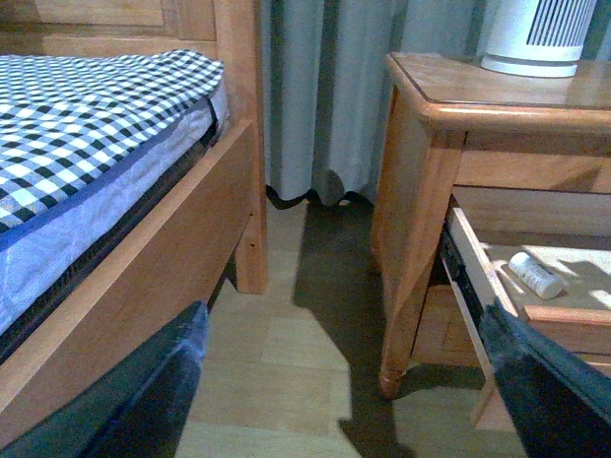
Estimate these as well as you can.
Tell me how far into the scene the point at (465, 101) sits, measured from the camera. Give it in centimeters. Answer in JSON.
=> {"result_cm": 38.7}
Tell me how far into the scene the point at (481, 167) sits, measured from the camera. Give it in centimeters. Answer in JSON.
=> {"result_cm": 41.8}
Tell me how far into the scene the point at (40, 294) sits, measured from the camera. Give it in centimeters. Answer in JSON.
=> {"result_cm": 25.1}
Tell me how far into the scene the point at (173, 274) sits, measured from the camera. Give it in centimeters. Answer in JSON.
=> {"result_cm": 39.1}
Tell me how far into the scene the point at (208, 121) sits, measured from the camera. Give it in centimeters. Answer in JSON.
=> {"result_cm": 53.1}
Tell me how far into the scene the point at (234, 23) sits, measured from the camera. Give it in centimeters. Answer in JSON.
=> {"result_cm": 57.2}
